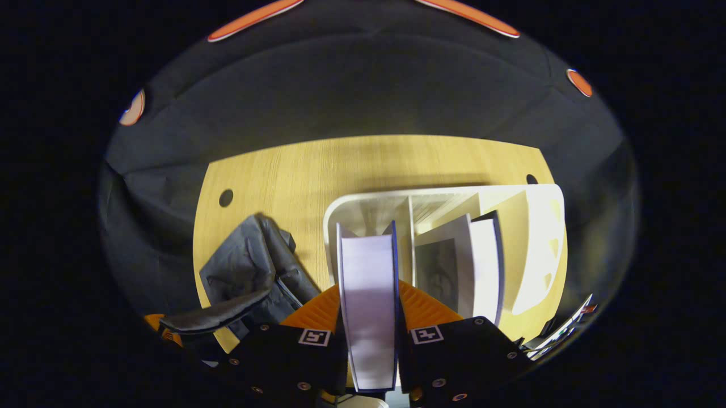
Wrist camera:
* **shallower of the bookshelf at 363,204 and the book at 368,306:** the book
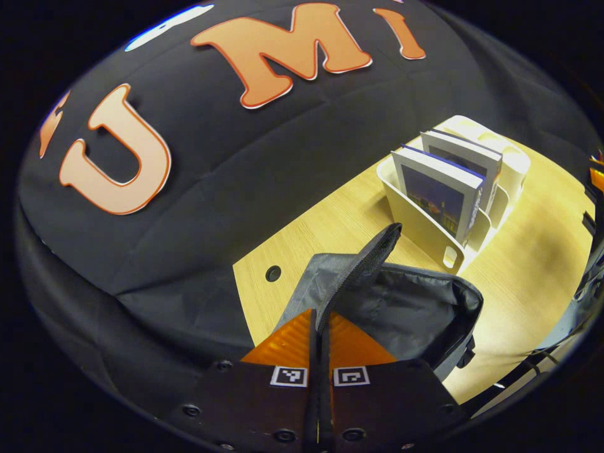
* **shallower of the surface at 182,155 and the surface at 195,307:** the surface at 182,155
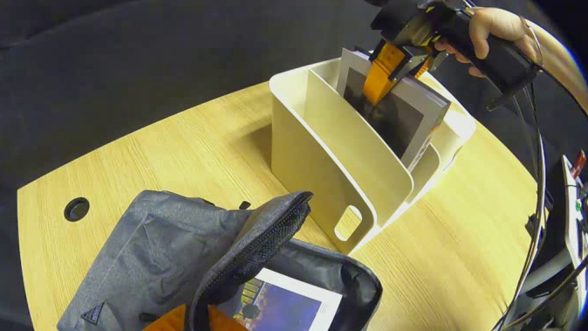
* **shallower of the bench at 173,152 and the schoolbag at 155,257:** the schoolbag
